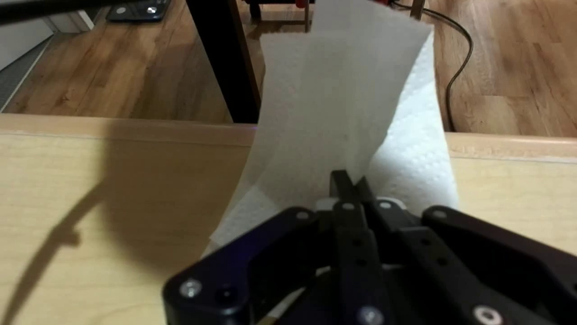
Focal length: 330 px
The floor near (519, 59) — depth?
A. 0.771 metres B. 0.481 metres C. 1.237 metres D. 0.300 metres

C

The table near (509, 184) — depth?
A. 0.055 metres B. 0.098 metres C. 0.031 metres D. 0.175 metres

D

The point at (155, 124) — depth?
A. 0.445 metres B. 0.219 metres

B

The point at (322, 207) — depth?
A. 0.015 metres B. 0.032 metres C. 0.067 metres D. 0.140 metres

D

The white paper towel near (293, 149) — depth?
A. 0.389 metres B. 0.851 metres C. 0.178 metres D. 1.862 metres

C

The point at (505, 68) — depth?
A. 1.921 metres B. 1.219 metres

B

